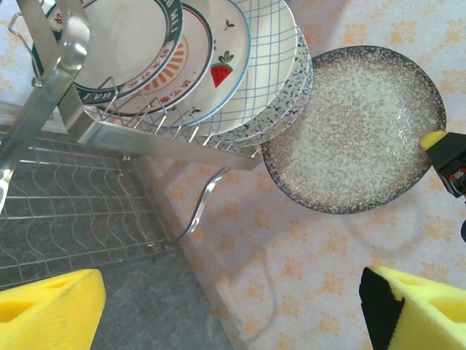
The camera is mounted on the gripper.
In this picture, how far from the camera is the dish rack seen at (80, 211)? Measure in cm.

57 cm

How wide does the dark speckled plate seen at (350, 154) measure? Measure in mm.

203 mm

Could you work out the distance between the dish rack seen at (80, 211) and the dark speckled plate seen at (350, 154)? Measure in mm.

514 mm

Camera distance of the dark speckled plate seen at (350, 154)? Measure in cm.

46 cm

